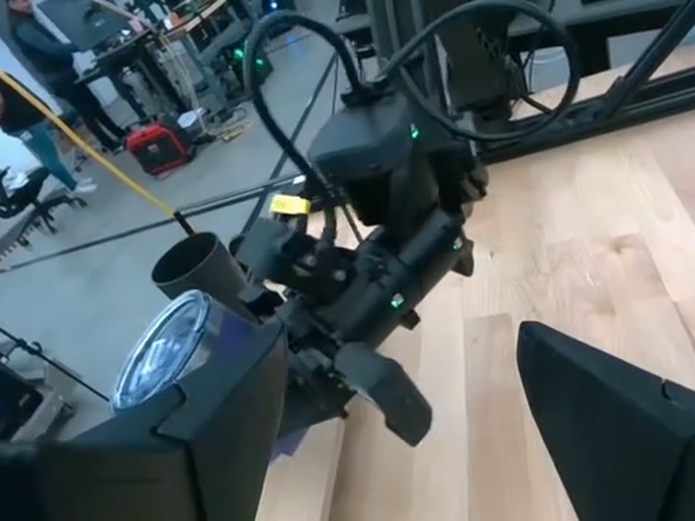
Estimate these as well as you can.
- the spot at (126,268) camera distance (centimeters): 297.5
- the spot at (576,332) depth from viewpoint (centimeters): 42.3
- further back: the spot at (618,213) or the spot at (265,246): spot at (618,213)
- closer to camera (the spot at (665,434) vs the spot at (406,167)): spot at (665,434)
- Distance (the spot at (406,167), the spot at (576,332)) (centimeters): 26.7
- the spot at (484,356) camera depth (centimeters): 44.6
